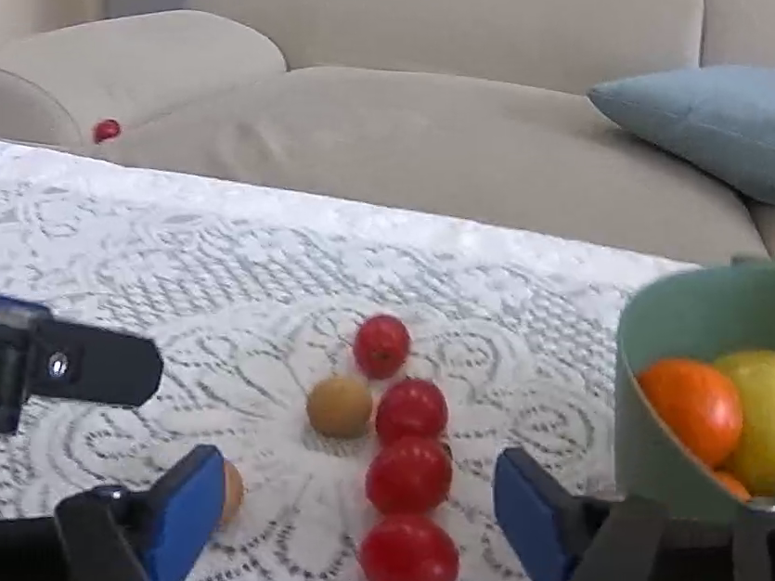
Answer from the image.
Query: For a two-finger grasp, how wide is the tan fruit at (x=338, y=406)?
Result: That'd be about 28 mm.
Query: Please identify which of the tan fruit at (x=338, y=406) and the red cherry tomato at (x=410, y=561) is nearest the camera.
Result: The closer one is the red cherry tomato.
